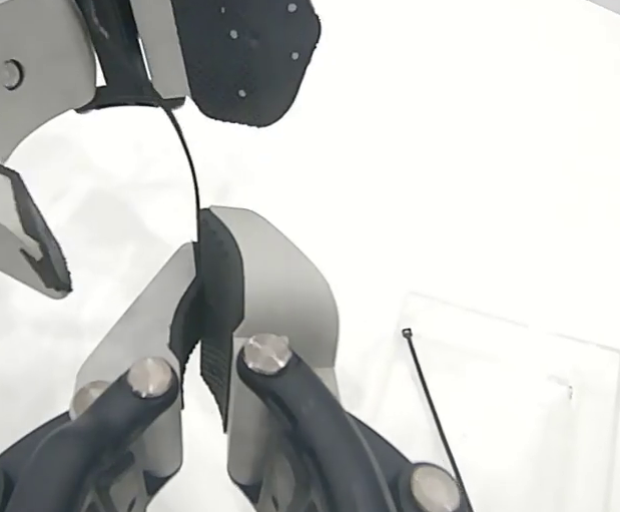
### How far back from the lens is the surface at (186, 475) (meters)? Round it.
Roughly 0.25 meters.

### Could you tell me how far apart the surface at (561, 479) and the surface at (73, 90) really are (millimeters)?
It comes to 269 millimeters.

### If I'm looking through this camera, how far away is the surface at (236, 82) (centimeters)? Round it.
Depth: 14 centimeters.

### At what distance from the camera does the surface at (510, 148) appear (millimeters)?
Roughly 342 millimeters.

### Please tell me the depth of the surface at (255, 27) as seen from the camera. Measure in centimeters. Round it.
I'd estimate 13 centimeters.

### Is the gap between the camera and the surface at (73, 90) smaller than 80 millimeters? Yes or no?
No.

